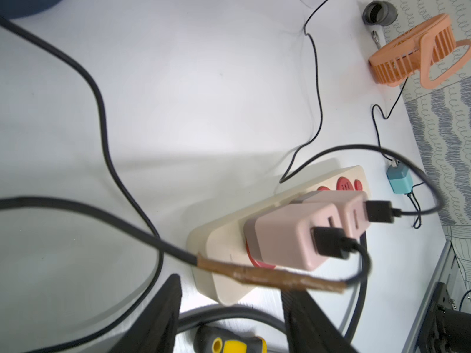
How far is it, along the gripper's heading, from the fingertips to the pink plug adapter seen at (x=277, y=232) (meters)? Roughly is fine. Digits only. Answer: 0.02
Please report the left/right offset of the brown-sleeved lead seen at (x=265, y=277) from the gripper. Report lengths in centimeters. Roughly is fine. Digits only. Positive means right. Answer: 1
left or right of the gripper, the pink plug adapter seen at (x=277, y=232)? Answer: right
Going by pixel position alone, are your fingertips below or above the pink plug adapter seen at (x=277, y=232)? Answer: below
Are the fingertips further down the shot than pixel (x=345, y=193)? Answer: yes
